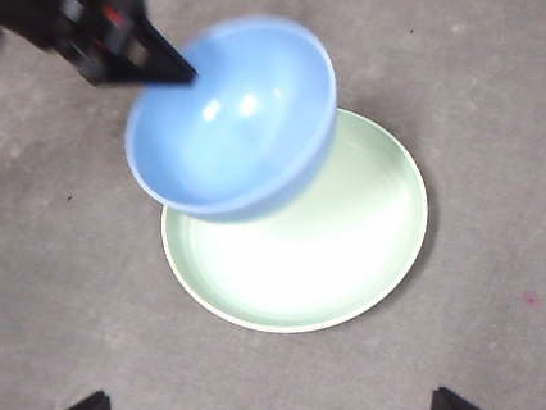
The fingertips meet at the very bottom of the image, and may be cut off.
Input: which direction should the robot hand go, and how much, to face the blue bowl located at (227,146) straight on
Give it in centimetres. A rough figure will do.
Output: left by 3; up by 0
Input: Does the end effector need a leftward or rightward shift to align with the green plate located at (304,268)?
Output: right
Input: How much farther forward along the approach axis is the blue bowl than the fingertips? Give it in centimetres. A rough figure will do. Just the number.
Output: 32
